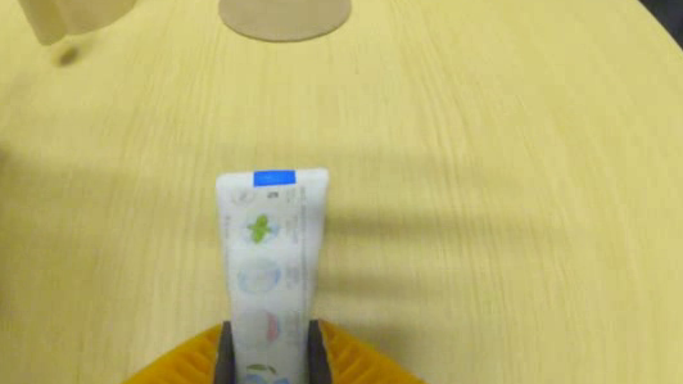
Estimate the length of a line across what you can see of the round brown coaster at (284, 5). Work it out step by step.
Real span ≈ 9.1 cm
Opposite edges: (218, 6), (351, 6)
Apparent span = 351 - 218 = 133 px
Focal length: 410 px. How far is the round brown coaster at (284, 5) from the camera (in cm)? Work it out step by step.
Depth = focal length · real span / apparent span = 410 · 9.1 / 133 = 28.1 cm
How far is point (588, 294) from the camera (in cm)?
14.4
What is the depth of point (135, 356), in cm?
14.0
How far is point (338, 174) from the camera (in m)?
0.190
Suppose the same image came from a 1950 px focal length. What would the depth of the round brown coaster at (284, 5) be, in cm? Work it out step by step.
Depth = focal length · real span / apparent span = 1950 · 9.1 / 133 = 133.4 cm
